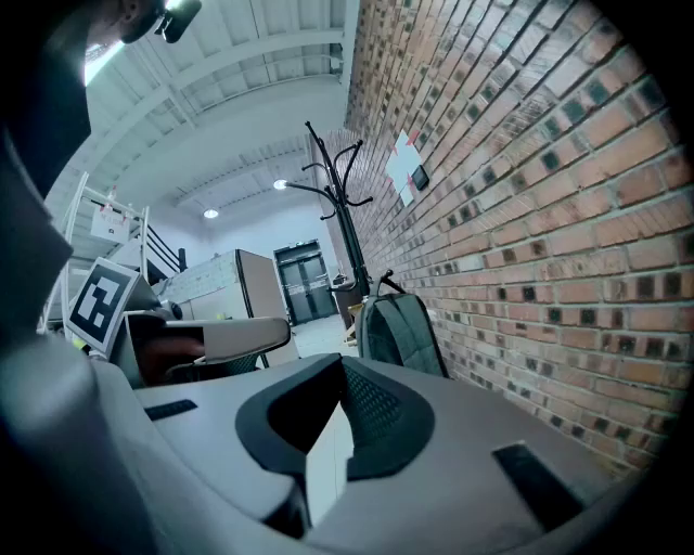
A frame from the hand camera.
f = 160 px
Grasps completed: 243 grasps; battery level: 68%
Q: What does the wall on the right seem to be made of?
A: Bricks with mortar
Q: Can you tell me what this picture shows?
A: A wide fisheye view of an indoor space with a brick wall, a dark coat stand, a backpack, a black-and-white square marker and a door in the background, with parts of a gripper up close.
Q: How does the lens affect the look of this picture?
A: Strong fisheye distortion with dark corners
Q: For my depth test, please say which of point <482, 164> and the coat rack at <346, 217> is the farther object. Reply in plain English.
A: Looking at point <482, 164> and the coat rack at <346, 217>, the one further back is the coat rack at <346, 217>.
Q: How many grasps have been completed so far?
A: So far, 243 grasps have been completed.
Q: Check which of point <308, 283> and the backpack at <401, 331> is farther from the camera. Reply in plain English.
A: Between point <308, 283> and the backpack at <401, 331>, the one lying at greater depth is point <308, 283>.
